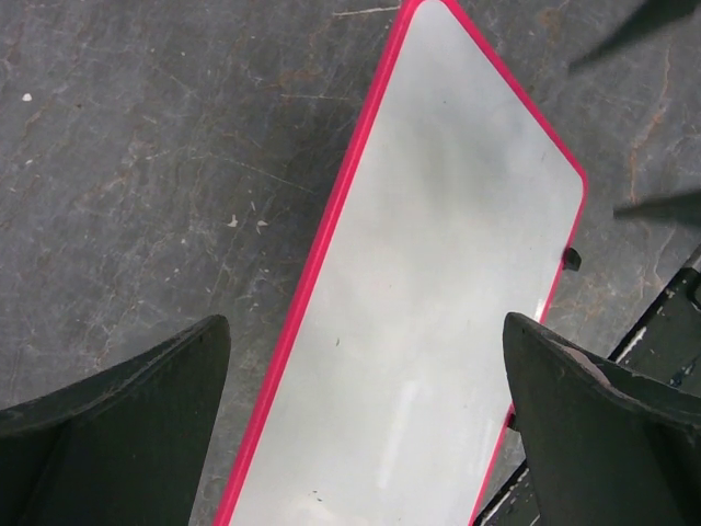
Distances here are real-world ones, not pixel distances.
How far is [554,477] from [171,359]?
9.1 centimetres

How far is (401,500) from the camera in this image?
32.2 centimetres

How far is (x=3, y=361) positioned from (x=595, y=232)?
546 millimetres

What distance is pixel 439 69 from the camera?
24.7cm

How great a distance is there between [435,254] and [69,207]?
0.325 m

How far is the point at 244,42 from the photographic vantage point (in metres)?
0.427

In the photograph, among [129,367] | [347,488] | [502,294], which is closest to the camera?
[129,367]

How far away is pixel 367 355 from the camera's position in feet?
0.858

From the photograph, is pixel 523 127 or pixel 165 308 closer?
pixel 523 127

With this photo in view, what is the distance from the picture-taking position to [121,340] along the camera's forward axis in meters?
0.419

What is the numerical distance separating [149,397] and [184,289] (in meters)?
0.344

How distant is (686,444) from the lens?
0.061 meters

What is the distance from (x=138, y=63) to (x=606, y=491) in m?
0.464

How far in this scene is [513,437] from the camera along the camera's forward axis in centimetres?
44.2

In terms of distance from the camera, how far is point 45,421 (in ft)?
0.237

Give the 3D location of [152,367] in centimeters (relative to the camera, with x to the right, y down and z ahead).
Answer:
(-4.2, 2.2, 10.2)

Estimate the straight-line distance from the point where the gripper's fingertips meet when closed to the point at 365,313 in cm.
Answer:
10.4

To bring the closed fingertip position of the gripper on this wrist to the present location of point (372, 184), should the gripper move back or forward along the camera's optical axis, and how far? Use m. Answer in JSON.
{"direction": "forward", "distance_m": 0.084}

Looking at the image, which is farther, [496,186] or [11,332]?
[11,332]

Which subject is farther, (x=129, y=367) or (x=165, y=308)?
(x=165, y=308)

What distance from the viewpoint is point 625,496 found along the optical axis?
7.6cm

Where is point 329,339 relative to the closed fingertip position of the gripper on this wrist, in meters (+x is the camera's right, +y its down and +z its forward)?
(-0.015, 0.019, 0.089)

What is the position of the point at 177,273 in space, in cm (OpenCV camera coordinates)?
(-15.1, 0.9, 42.2)

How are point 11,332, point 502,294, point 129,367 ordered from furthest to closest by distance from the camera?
1. point 11,332
2. point 502,294
3. point 129,367

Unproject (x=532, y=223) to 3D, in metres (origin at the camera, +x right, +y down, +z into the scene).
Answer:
(0.142, -0.031, 0.362)

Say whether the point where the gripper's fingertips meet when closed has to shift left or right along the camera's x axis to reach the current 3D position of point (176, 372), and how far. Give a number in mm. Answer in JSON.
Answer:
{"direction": "left", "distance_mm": 43}
